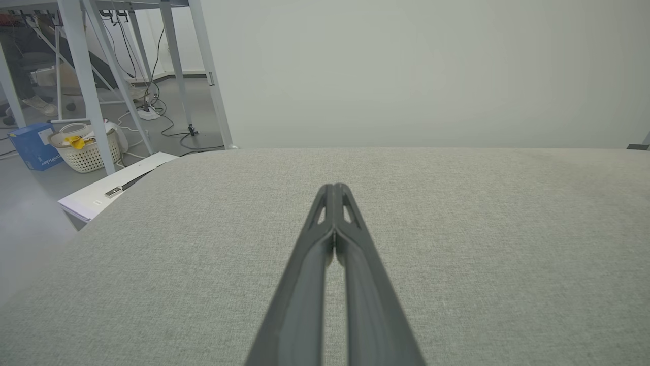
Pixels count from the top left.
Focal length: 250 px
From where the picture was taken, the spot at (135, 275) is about 0.225 m away.
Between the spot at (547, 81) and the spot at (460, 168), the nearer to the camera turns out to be the spot at (460, 168).
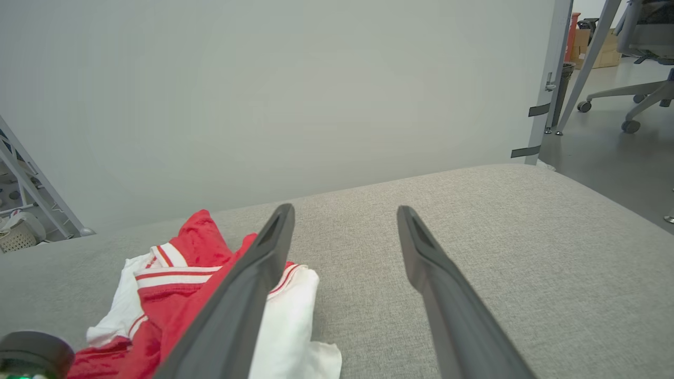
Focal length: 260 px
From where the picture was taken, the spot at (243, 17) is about 0.434 m away.
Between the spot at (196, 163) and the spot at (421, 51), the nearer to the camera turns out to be the spot at (421, 51).
